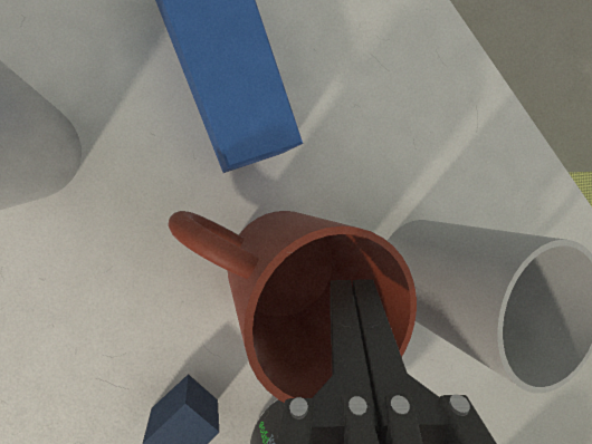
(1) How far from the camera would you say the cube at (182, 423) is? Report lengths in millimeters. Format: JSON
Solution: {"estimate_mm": 164}
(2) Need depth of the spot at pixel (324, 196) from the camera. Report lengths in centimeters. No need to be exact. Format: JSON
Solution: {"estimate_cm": 20}
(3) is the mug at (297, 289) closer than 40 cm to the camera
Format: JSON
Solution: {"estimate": true}
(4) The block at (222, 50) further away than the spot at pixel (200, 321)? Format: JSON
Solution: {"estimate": false}
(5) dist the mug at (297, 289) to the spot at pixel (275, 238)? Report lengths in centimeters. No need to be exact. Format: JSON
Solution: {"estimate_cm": 8}
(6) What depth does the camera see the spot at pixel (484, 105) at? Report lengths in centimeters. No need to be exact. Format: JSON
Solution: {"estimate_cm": 23}
